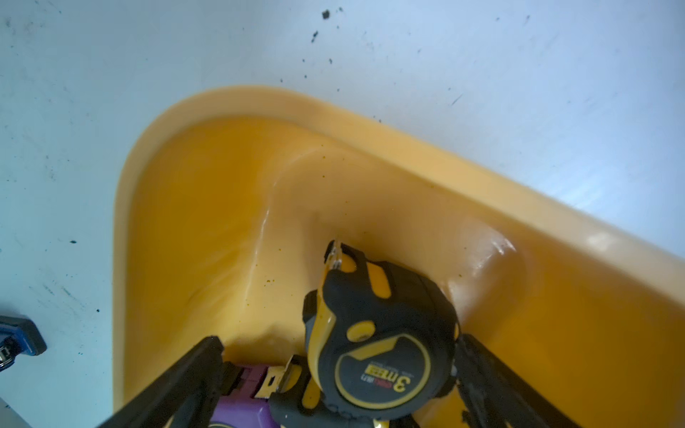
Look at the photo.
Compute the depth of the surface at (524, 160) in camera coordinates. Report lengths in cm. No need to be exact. 9
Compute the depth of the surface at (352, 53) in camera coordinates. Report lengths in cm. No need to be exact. 10
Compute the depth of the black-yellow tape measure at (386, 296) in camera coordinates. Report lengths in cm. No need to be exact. 9
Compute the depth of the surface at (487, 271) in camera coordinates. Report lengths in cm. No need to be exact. 11
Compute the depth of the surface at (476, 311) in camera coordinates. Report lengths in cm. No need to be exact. 12
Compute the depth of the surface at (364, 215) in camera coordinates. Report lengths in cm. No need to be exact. 12
